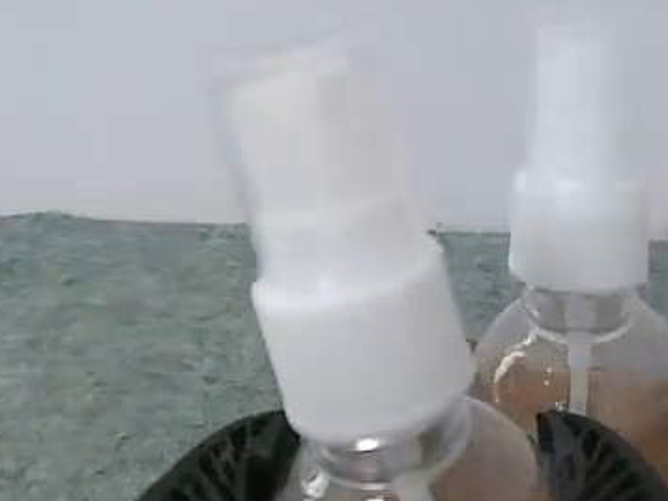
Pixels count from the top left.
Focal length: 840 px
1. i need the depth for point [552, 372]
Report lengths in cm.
14.5
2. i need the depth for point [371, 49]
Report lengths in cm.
35.0
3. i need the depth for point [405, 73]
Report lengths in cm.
35.1
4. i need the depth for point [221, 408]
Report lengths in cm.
30.1
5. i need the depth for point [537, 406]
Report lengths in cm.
14.9
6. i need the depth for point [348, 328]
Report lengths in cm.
8.6
